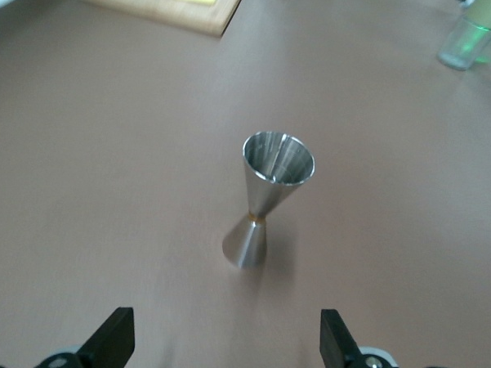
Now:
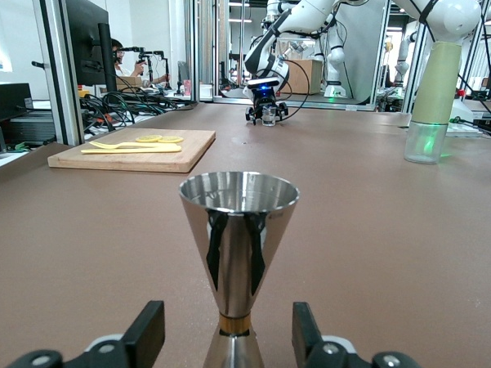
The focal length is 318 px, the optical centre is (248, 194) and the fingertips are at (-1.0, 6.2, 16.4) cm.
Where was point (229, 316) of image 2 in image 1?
[254, 214]
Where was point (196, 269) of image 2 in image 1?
[226, 150]
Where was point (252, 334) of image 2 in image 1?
[265, 224]
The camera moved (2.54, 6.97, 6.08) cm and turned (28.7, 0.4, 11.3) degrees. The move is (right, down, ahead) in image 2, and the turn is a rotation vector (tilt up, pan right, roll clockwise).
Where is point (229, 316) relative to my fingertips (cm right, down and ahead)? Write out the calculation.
Same point in image 1: (254, 214)
Lens distortion: small
Without the rotation = (254, 214) rotated by (-28.7, -0.4, -11.3) degrees = (275, 392)
Disparity in y = 392 - 316 = 76 px
Pixels from centre = 392 - 194 = 198 px
Depth = (focal length × move down - pixels from centre × move ahead) / disparity = (318 × 6.97 - 198 × 6.08) / 76 = (2216.46 - 1203.84) / 76 = 1012.62 / 76 = 13.3 cm
Right of the camera = (x - centre x) × depth / focal length = (229 - 248) × 13.3 / 318 = -0.8 cm
Down from the camera = (y - centre y) × depth / focal length = (316 - 194) × 13.3 / 318 = 5.1 cm
Offset = (right, down, depth) - fingertips = (-0.8, 5.1, 13.3) - (-1.0, 6.2, 16.4) = (0.2, -1.1, -3.1) cm
Is that point where the fingertips would close? maybe
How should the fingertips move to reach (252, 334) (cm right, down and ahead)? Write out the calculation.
Same point in image 1: (265, 224)
Lens distortion: small
Without the rotation = (265, 224) rotated by (-28.7, -0.4, -11.3) degrees = (291, 403)
Disparity in y = 403 - 334 = 69 px
Pixels from centre = 403 - 194 = 209 px
Depth = (focal length × move down - pixels from centre × move ahead) / disparity = (318 × 6.97 - 209 × 6.08) / 69 = (2216.46 - 1270.72) / 69 = 945.74 / 69 = 13.7 cm
Right of the camera = (x - centre x) × depth / focal length = (252 - 248) × 13.7 / 318 = 0.2 cm
Down from the camera = (y - centre y) × depth / focal length = (334 - 194) × 13.7 / 318 = 6.0 cm
Offset = (right, down, depth) - fingertips = (0.2, 6.0, 13.7) - (-1.0, 6.2, 16.4) = (1.2, -0.2, -2.7) cm
Is that point where the fingertips would close? maybe
